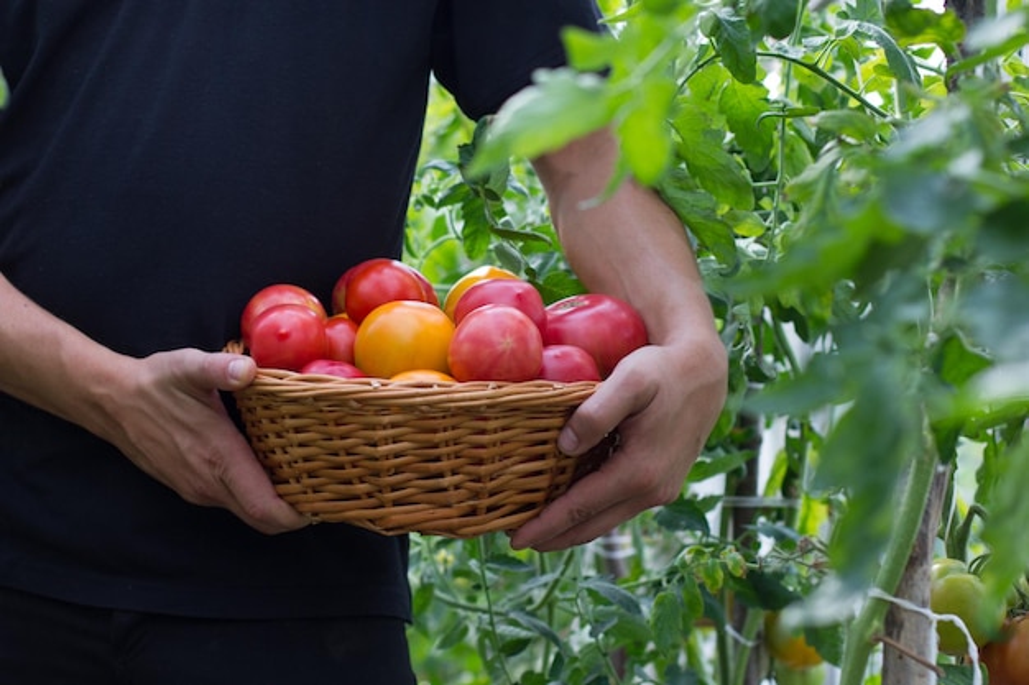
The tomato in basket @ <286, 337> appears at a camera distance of 5.3ft.
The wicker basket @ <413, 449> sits 5.0ft from the camera.
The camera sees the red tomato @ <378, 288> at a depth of 5.6ft.
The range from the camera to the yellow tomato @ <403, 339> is 5.3ft.
